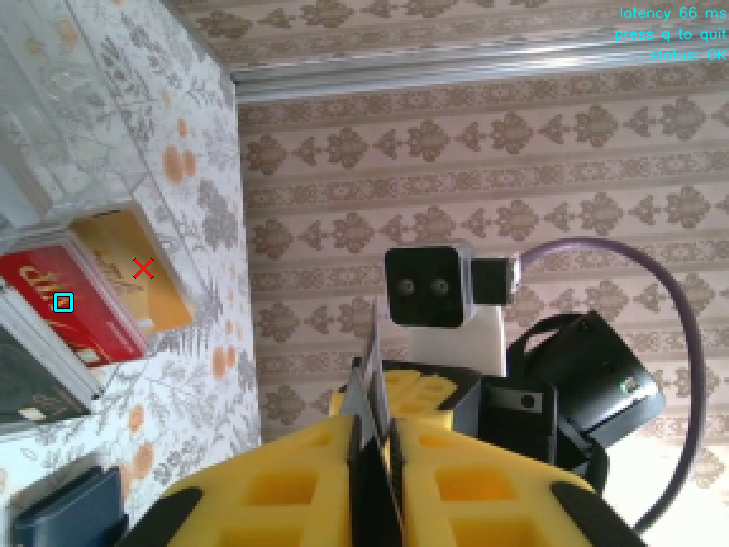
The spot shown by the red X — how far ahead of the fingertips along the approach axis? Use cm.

15 cm.

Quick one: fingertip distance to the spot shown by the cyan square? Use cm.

20 cm.

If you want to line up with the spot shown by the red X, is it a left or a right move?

Left.

